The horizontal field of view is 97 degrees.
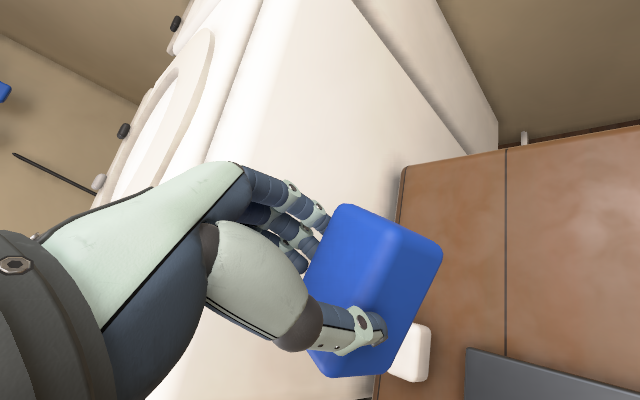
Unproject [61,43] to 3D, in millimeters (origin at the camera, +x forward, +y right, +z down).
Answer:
(1129, -1034, -626)

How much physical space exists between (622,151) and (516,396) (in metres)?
0.263

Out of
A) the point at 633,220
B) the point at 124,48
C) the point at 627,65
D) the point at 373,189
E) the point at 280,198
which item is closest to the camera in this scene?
the point at 280,198

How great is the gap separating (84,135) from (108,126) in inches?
4.29

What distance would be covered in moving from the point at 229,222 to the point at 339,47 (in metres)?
0.393

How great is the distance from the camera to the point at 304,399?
1.028 ft

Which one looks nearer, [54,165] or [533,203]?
[533,203]

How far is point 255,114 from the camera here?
29.6 cm

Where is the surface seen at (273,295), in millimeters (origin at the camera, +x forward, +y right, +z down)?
(80, -13, 27)

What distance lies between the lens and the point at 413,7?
0.591 m

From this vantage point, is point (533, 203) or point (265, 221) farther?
point (533, 203)

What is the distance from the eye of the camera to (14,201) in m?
1.142

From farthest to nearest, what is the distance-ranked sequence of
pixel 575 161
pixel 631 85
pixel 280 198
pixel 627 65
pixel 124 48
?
pixel 124 48
pixel 631 85
pixel 627 65
pixel 575 161
pixel 280 198

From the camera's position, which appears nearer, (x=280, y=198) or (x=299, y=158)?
(x=280, y=198)

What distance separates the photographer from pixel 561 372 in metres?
0.250

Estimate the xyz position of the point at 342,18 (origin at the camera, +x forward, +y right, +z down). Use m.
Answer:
(0.413, 0.033, -0.265)

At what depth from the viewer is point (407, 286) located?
138 millimetres

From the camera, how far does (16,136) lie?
116.0 cm

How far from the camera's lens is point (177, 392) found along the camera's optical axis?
22.2cm

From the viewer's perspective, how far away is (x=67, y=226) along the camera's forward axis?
0.061 meters

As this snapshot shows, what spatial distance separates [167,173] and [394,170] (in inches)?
13.64

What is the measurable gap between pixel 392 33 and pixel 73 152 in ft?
4.814

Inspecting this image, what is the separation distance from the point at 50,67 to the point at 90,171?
1.556 ft
